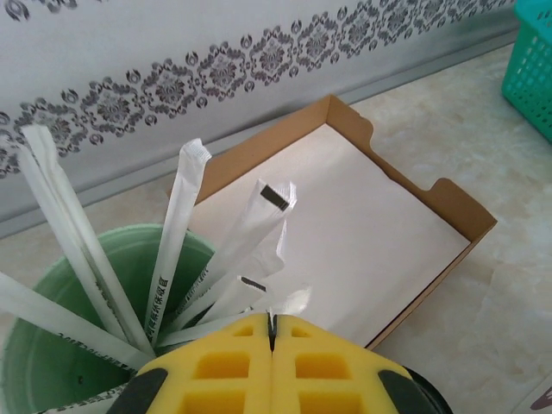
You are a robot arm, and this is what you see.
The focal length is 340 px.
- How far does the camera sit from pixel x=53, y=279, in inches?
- 6.3 in
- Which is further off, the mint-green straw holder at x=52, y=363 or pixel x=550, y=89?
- Pixel x=550, y=89
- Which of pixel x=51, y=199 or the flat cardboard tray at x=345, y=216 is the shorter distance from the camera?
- Pixel x=51, y=199
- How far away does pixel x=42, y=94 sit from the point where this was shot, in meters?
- 0.296 m
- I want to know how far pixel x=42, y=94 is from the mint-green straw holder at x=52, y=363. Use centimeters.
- 23.8 cm
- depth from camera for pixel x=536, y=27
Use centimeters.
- 35.4 cm
